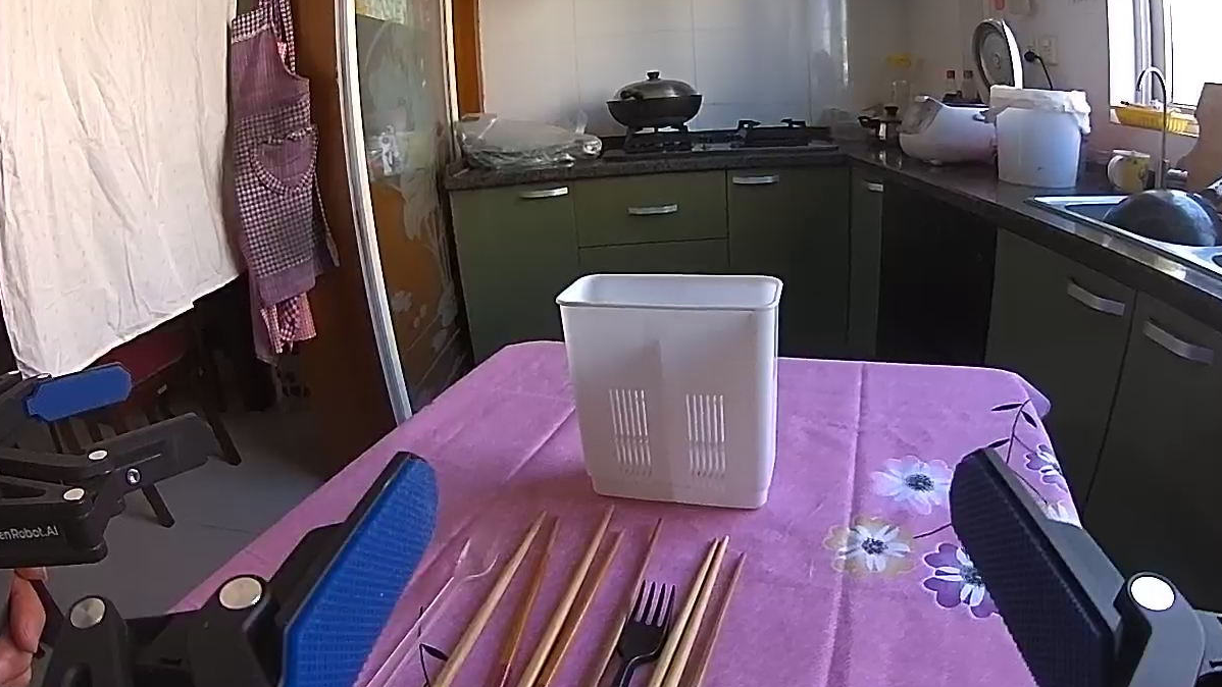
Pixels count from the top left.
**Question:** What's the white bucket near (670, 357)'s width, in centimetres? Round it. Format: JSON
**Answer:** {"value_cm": 14}

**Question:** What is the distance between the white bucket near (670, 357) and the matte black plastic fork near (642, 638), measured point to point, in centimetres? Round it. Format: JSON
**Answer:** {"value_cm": 17}

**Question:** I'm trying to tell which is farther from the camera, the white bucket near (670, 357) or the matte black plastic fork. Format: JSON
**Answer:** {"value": "white bucket"}

